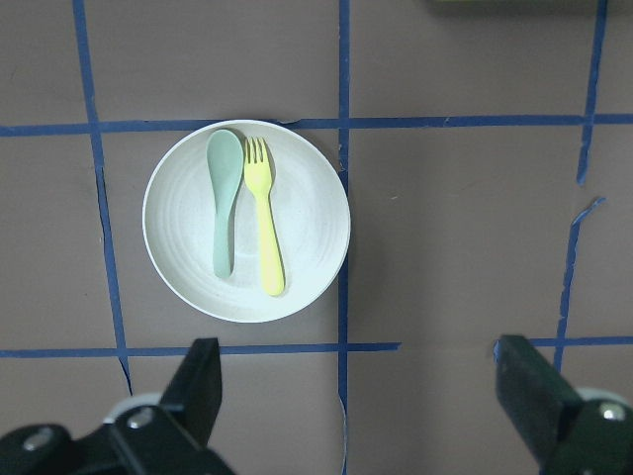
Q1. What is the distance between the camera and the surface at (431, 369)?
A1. 51.2 cm

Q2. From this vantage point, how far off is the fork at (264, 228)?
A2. 45.5 cm

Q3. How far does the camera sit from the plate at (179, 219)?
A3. 45.4 cm

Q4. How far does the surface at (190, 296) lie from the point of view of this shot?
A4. 46.0 cm

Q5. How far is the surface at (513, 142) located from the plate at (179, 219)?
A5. 33.6 cm

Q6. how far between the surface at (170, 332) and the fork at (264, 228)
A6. 15.9 cm

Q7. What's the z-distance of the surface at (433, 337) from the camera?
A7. 50.2 cm

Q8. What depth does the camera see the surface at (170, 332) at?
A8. 49.6 cm

